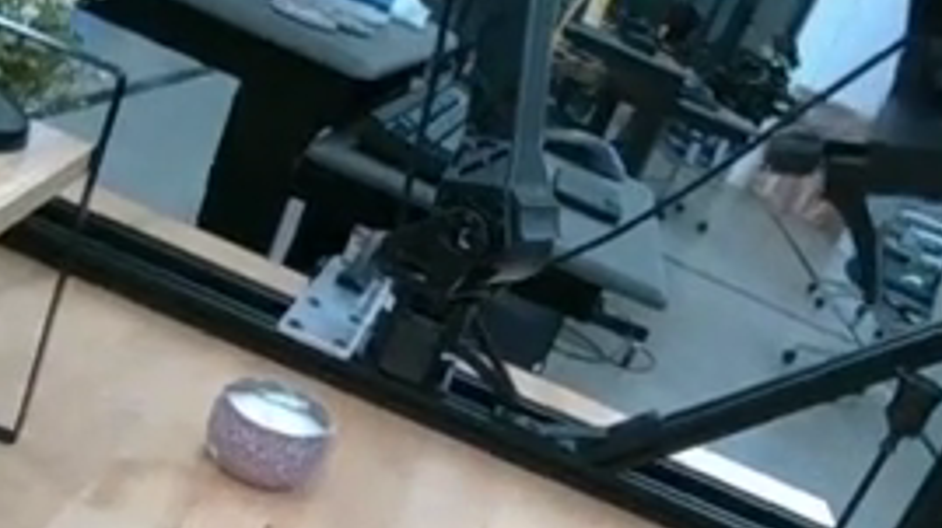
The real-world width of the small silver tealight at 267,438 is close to six centimetres.
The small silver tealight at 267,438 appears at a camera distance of fifty-six centimetres.
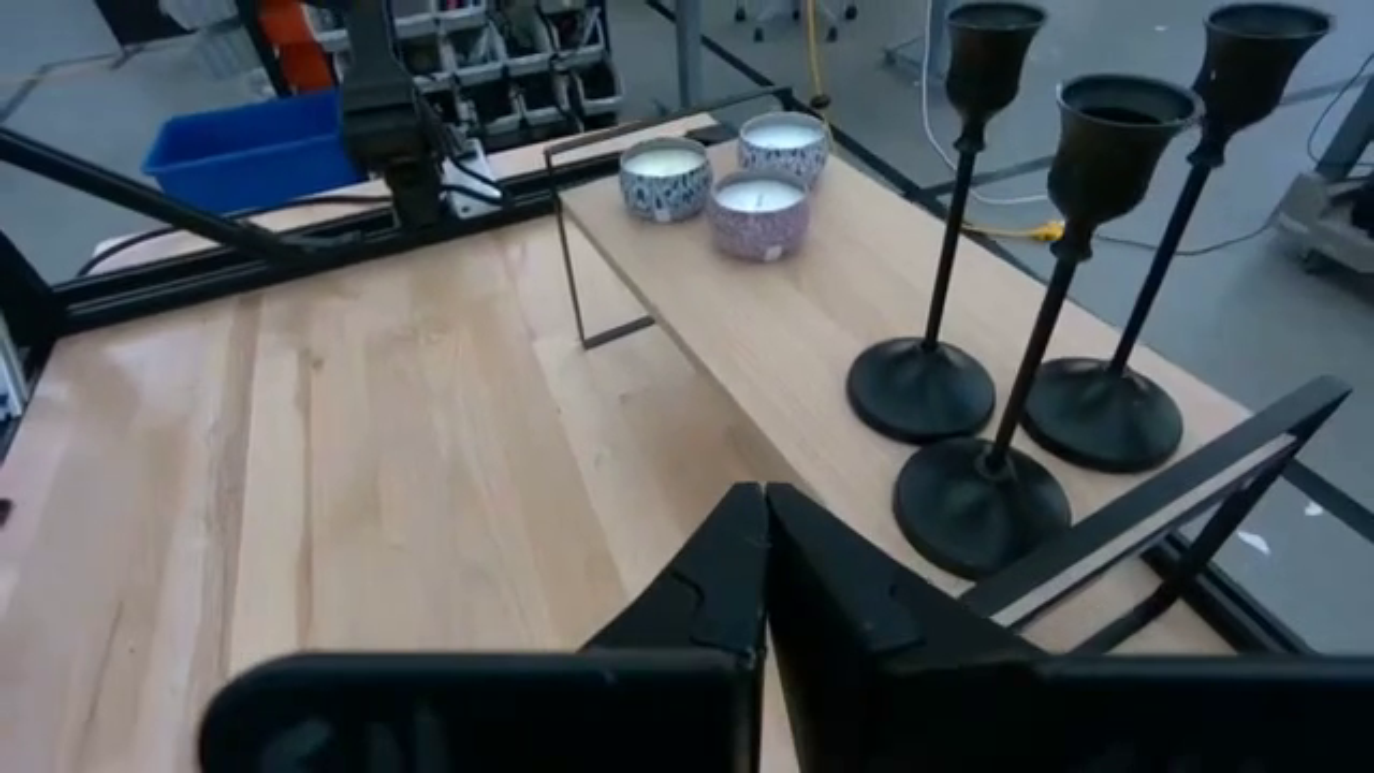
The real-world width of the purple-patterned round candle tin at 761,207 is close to six centimetres.
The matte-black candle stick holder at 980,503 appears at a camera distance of twenty-seven centimetres.
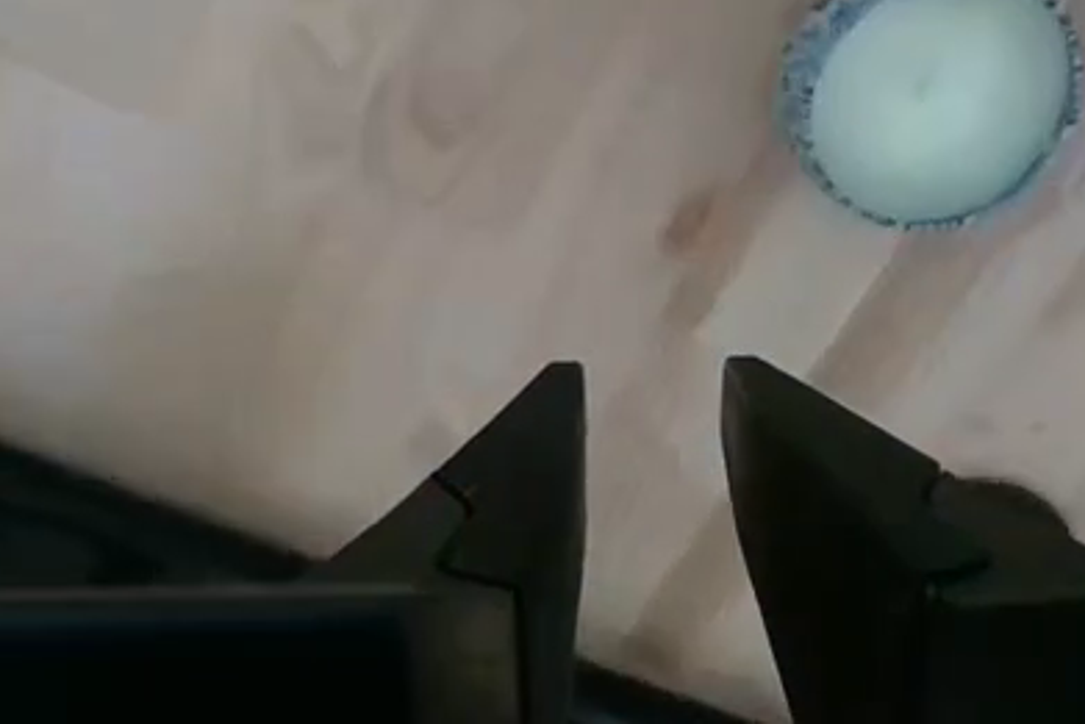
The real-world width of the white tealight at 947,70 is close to six centimetres.
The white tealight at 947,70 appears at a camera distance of eighteen centimetres.
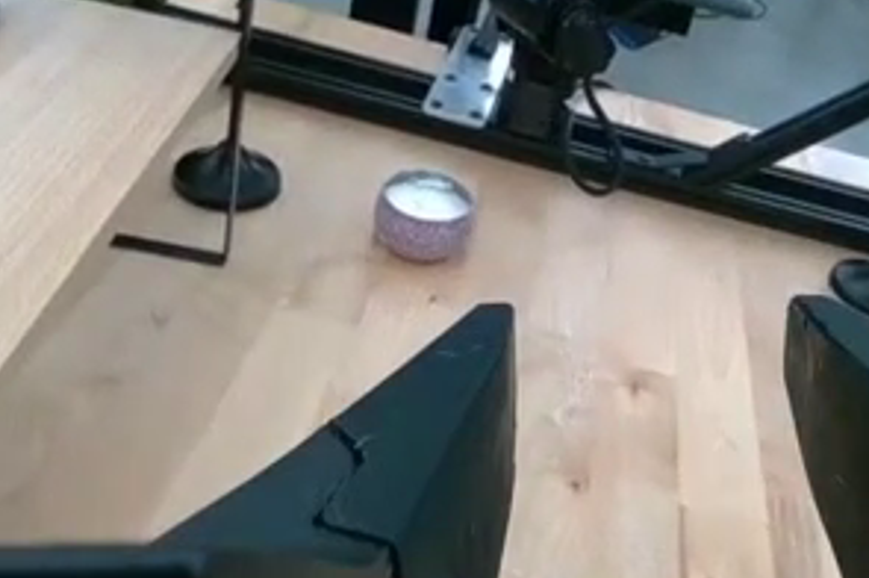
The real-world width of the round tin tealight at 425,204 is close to six centimetres.
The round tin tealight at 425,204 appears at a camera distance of sixty centimetres.
